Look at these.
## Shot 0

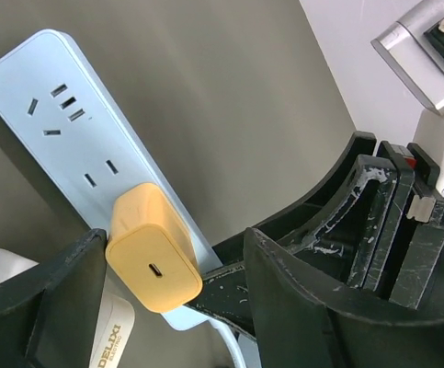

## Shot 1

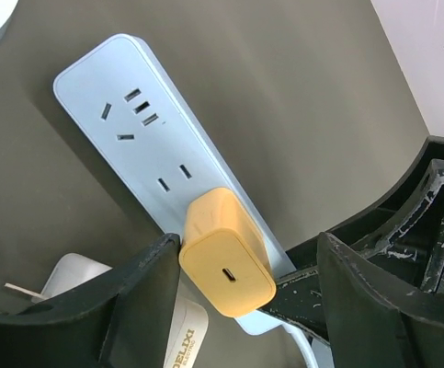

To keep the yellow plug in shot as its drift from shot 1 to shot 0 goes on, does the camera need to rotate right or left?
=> left
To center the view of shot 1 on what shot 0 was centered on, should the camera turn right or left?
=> right
